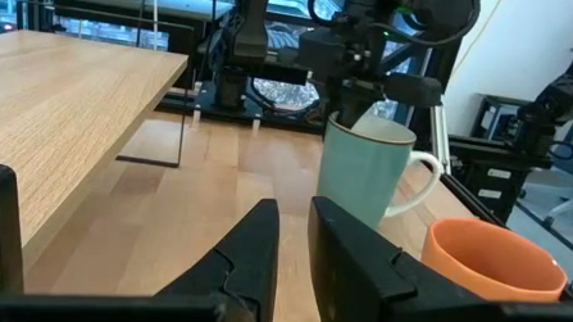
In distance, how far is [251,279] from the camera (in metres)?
0.063

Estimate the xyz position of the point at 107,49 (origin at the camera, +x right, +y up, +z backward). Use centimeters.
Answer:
(-20.4, 12.7, -45.2)

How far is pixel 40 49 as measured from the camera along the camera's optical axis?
0.387 meters

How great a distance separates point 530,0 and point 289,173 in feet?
10.696

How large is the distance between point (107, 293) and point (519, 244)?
31.3cm

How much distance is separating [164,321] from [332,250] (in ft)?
0.170

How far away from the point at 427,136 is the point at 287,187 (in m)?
0.372

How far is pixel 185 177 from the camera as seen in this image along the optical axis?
1.721ft

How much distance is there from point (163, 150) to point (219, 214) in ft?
0.590

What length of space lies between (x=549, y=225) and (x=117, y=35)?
120.87 inches

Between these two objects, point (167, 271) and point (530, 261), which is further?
point (167, 271)

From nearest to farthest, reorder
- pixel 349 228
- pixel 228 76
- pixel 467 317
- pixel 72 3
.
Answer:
pixel 467 317 < pixel 349 228 < pixel 228 76 < pixel 72 3

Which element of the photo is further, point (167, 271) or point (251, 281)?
point (167, 271)

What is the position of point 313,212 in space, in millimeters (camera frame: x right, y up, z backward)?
(6, -12, -98)

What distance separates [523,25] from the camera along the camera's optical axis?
3143 millimetres

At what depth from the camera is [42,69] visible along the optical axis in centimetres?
32.3

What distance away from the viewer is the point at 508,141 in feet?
2.917

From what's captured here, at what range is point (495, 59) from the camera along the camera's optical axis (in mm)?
3237

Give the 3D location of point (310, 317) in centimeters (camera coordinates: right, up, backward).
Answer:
(1.9, -12.7, -34.5)

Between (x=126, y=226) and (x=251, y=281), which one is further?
(x=126, y=226)

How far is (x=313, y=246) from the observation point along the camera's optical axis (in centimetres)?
9.7

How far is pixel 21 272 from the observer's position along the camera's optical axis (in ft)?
0.414

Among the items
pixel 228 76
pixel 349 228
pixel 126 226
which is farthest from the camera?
pixel 228 76
